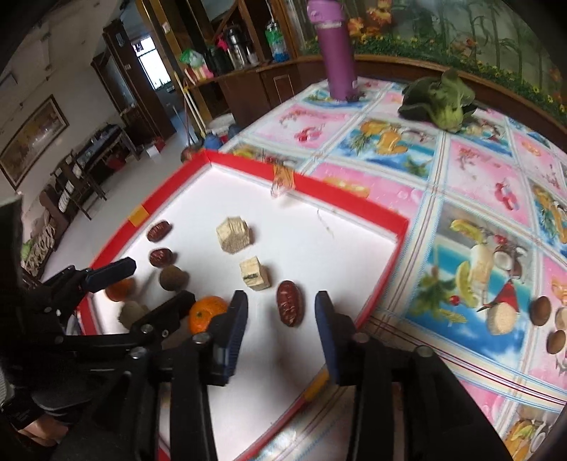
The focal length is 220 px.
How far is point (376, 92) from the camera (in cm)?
34.8
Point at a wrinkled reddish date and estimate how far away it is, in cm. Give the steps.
Location: (288, 295)
Edge pixels: (284, 280), (295, 325)
Size in the image = sqrt((295 - 284)^2 + (325 - 280)^2) = 46 px
Actual size: about 3.0 cm
Depth = focal length * actual size / size in the image = 220 * 3.0 / 46 = 14.3 cm
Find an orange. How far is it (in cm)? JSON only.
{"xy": [209, 306], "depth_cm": 12.5}
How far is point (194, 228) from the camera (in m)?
0.211
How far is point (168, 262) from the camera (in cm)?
18.4
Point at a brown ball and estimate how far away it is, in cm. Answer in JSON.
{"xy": [174, 279], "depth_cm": 16.4}
